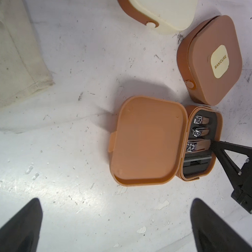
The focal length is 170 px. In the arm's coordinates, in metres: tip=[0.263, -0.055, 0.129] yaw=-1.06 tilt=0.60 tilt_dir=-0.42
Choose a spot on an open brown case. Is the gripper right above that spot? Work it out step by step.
Open brown case: pixel (147, 140)
Going straight down, the gripper lands at: (70, 147)
Offset right in the image ≈ 0.099 m
Offset up in the image ≈ -0.003 m
Image right, in the arm's axes = (cos(yaw), sin(yaw)) = (cos(-1.06), sin(-1.06)) = (0.489, -0.872)
Image up, in the arm's axes = (-sin(yaw), cos(yaw)) = (0.872, 0.489)
Move = offset right × image right + offset up × image up = 0.099 × (0.489, -0.872) + (-0.003) × (0.872, 0.489) = (0.046, -0.088) m
Target = tip + move = (0.263, -0.055) + (0.046, -0.088) = (0.309, -0.143) m
Distance to move = √(0.046² + (-0.088)²) = 0.099 m
Lined up (within 0.02 m)? 0.099 ≥ 0.02, so no
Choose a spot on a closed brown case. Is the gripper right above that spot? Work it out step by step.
Closed brown case: pixel (211, 59)
Going straight down, the gripper lands at: (70, 147)
Offset right in the image ≈ 0.199 m
Offset up in the image ≈ 0.101 m
Image right, in the arm's axes = (cos(yaw), sin(yaw)) = (cos(-1.06), sin(-1.06)) = (0.489, -0.872)
Image up, in the arm's axes = (-sin(yaw), cos(yaw)) = (0.872, 0.489)
Move = offset right × image right + offset up × image up = 0.199 × (0.489, -0.872) + 0.101 × (0.872, 0.489) = (0.185, -0.124) m
Target = tip + move = (0.263, -0.055) + (0.185, -0.124) = (0.448, -0.179) m
Distance to move = √(0.185² + (-0.124)²) = 0.223 m
Lined up (within 0.02 m)? 0.223 ≥ 0.02, so no
